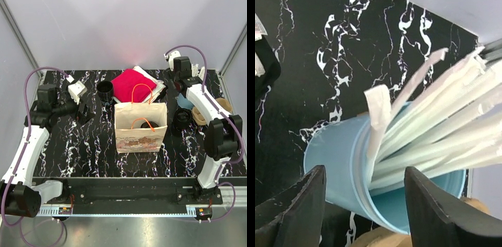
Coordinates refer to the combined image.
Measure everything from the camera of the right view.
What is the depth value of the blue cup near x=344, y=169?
22.2 centimeters
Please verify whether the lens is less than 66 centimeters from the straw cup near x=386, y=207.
Yes
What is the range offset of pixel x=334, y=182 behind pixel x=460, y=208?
16.1 centimeters
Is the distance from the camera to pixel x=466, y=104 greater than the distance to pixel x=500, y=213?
No
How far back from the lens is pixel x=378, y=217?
19.8 centimeters
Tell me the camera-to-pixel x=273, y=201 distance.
9.4 centimeters
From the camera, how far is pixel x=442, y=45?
46.6 centimeters
